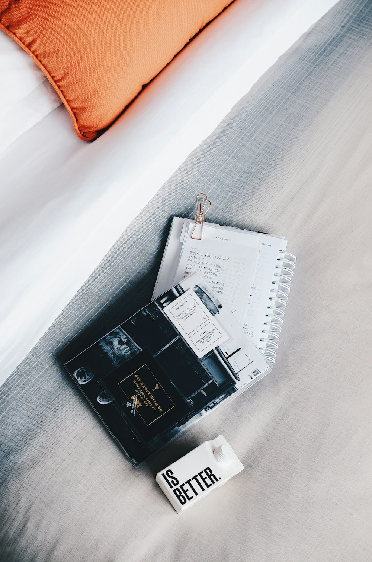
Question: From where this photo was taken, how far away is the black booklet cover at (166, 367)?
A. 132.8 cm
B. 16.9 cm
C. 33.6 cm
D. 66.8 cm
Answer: D

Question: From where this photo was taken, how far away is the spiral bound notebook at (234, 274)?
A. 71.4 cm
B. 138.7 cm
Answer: A

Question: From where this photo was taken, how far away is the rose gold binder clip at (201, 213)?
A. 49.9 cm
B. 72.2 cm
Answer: B

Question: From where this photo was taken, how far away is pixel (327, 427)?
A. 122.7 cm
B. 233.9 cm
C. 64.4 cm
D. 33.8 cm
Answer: C

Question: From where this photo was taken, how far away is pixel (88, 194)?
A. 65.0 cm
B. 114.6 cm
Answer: A

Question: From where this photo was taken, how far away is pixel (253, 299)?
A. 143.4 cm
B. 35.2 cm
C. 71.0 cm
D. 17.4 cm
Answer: C

